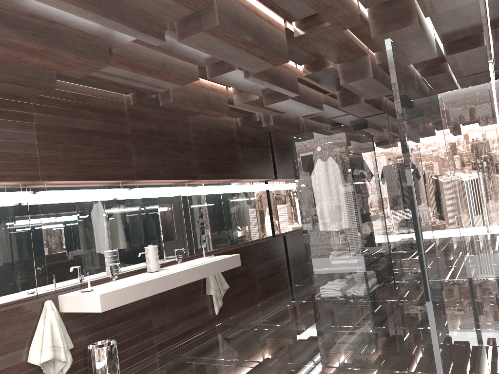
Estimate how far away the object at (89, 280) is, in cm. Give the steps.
Edges: (88, 272), (89, 289)
Real span ≈ 14.2 cm
Span in pixels = sqrt((89 - 88)^2 + (289 - 272)^2) = 17 px
Focal length ≈ 430 px
Depth = focal length * real span / span in pixels = 430 * 14.2 / 17 = 359.2 cm
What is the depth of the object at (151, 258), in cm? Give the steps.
Edges: (150, 244), (154, 272)
Real span ≈ 27.1 cm
Span in pixels = sqrt((154 - 150)^2 + (272 - 244)^2) = 28 px
Depth = focal length * real span / span in pixels = 430 * 27.1 / 28 = 416.2 cm
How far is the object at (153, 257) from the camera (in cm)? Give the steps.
Edges: (150, 244), (153, 272)
Real span ≈ 26.9 cm
Span in pixels = sqrt((153 - 150)^2 + (272 - 244)^2) = 28 px
Depth = focal length * real span / span in pixels = 430 * 26.9 / 28 = 413.1 cm
